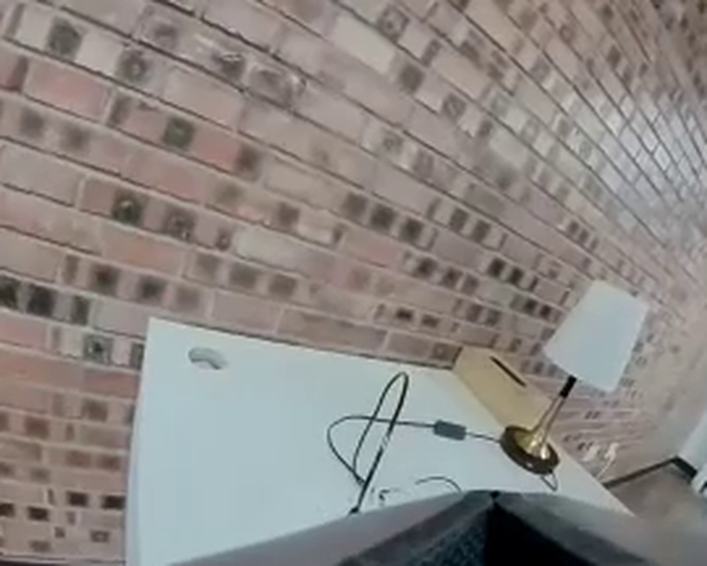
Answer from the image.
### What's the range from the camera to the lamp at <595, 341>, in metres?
0.574

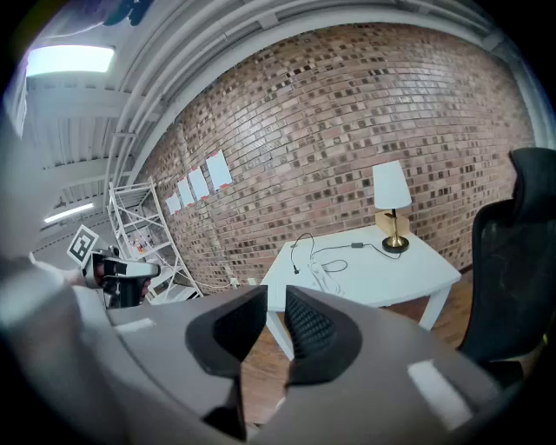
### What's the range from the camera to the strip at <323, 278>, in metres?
0.471

